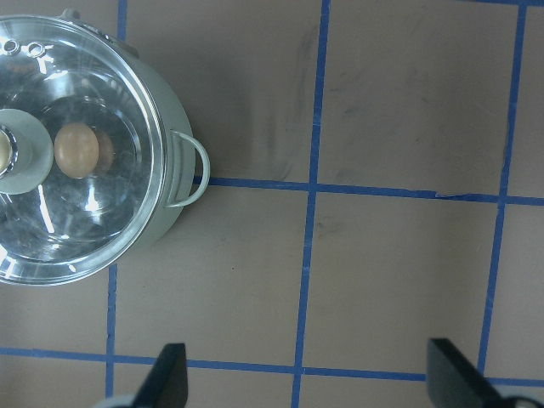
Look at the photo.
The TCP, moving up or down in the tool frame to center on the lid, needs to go 8.8 centimeters up.
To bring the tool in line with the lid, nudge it left.
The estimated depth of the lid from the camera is 40.3 centimeters.
